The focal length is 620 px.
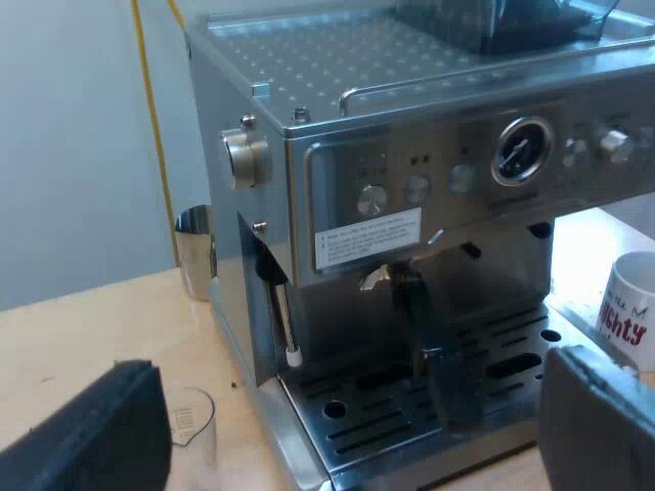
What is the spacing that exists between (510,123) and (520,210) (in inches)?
2.52

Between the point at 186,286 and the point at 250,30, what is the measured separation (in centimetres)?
33.9

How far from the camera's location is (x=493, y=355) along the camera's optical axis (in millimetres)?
558

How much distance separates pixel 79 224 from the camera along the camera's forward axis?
1.13 metres

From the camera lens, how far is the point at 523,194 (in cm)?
40.2

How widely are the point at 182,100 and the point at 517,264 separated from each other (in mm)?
717

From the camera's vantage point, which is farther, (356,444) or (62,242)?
(62,242)

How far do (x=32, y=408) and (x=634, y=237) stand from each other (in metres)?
0.74

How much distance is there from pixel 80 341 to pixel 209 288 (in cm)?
14.7

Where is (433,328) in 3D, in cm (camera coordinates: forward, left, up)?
(37.1, -5.8, -4.1)

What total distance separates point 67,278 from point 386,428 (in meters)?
0.87

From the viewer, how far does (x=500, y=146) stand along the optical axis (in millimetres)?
375

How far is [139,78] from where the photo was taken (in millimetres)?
1038

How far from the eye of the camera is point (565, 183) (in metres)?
0.41

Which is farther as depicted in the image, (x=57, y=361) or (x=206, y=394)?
(x=57, y=361)

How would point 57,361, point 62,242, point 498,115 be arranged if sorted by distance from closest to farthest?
point 498,115
point 57,361
point 62,242

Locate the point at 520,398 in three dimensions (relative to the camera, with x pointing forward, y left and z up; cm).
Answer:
(51.5, -15.2, -11.3)

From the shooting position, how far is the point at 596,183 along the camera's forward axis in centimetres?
42.6

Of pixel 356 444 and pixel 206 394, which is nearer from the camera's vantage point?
pixel 206 394

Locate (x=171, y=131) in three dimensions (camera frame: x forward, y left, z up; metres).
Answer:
(1.105, 0.291, 0.230)

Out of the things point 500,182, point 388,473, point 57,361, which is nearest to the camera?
point 500,182

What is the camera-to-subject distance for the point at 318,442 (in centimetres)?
47.8

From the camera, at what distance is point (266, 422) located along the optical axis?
515 mm
